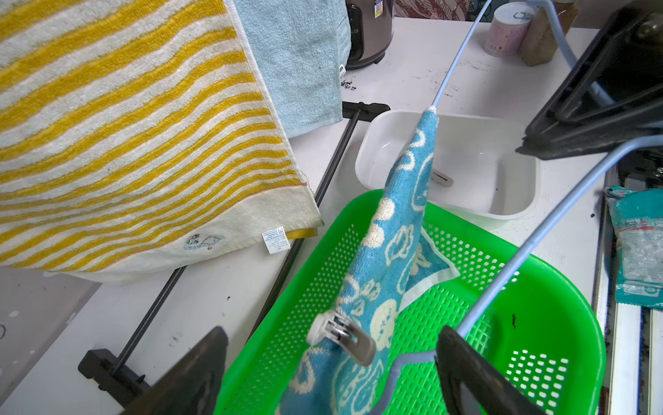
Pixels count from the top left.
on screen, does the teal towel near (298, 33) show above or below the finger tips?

above

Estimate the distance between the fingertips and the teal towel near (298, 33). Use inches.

14.0 inches

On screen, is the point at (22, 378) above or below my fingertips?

below

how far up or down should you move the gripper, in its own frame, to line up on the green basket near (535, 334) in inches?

5.5 inches down

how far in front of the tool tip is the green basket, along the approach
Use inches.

3.9 inches

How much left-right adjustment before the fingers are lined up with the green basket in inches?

8.6 inches to the right

